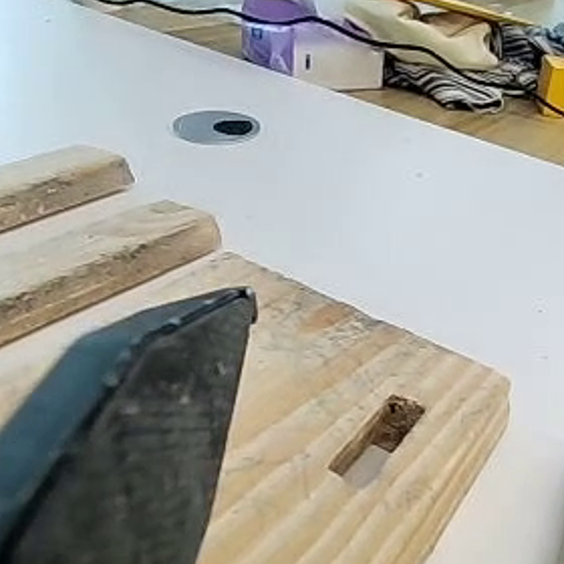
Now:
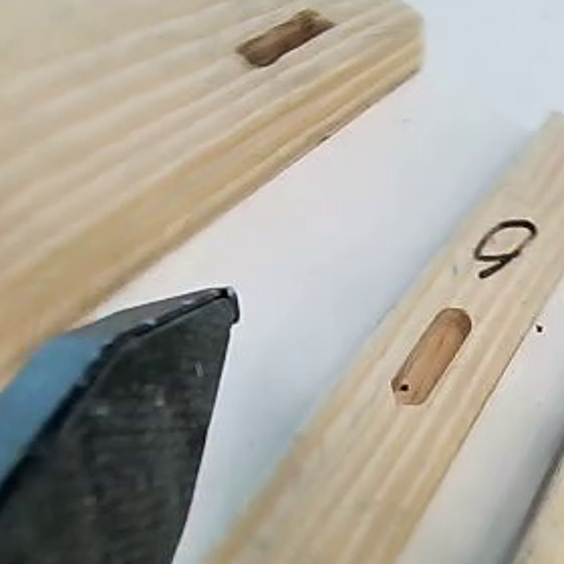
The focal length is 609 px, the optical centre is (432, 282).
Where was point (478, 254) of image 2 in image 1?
out of view
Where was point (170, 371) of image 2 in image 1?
on the gripper
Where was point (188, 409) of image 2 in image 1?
on the gripper
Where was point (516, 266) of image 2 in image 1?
out of view
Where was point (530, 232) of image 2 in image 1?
out of view
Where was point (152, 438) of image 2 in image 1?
on the gripper
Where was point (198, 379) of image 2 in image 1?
on the gripper
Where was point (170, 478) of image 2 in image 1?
on the gripper
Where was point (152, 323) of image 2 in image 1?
on the gripper
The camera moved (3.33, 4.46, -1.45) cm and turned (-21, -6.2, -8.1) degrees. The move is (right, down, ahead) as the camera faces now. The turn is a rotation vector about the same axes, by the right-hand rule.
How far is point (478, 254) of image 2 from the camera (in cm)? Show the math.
Match in image 1: out of view, so can't triangulate
Estimated depth: about 17.9 cm
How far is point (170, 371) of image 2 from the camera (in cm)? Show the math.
Match in image 1: it moves with the camera, so can't triangulate
Estimated depth: about 8.0 cm
